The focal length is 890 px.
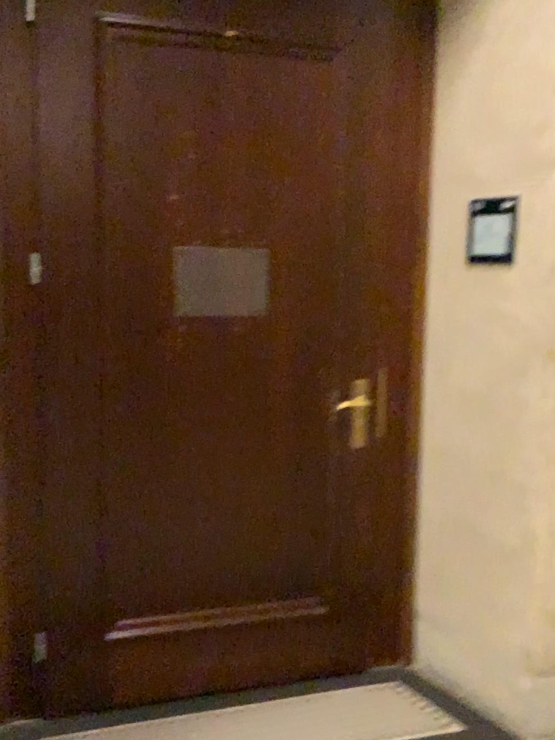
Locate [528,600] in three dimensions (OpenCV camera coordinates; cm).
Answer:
(80, 73, 278)

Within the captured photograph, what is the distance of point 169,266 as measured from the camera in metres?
2.81

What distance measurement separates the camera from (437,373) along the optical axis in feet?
10.1

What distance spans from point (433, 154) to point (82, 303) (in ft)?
4.22

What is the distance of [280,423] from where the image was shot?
301cm

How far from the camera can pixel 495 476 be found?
286 centimetres

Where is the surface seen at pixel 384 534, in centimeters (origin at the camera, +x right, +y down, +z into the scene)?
(39, 60, 322)

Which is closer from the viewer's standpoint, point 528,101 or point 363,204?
point 528,101

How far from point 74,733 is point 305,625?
0.86 m

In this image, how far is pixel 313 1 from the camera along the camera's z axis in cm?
288

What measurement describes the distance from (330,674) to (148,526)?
35.3 inches

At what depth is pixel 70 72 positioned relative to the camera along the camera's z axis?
265 centimetres

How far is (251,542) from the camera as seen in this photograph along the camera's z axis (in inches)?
119

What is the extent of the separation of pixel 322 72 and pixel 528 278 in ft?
3.12

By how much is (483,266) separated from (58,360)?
54.4 inches

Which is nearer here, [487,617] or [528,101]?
[528,101]

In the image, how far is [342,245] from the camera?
3007 mm

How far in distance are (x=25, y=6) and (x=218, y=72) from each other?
593 millimetres

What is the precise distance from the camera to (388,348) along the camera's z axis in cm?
313

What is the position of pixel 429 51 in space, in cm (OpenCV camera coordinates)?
(51, -108, 303)
